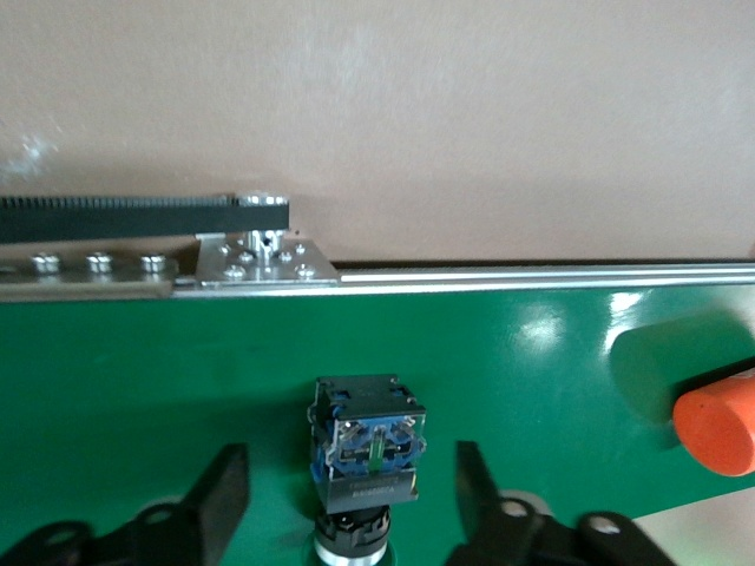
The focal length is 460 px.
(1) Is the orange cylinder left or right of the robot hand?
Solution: right
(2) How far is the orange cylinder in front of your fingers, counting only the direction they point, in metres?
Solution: 0.067
